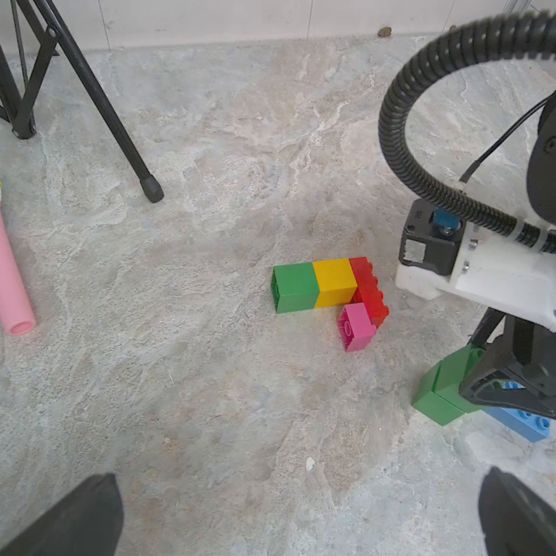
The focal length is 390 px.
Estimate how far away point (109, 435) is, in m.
0.290
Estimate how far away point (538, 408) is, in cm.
22.9
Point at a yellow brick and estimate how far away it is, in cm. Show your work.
Pixel: (334, 270)
Endpoints: (332, 260), (336, 304)
Size in the image = √((336 - 332)² + (304 - 260)²) = 44 px
Actual size ≈ 4.0 cm
Depth = focal length · actual size / size in the image = 390 · 4.0 / 44 = 35.5 cm
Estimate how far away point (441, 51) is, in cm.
10.7
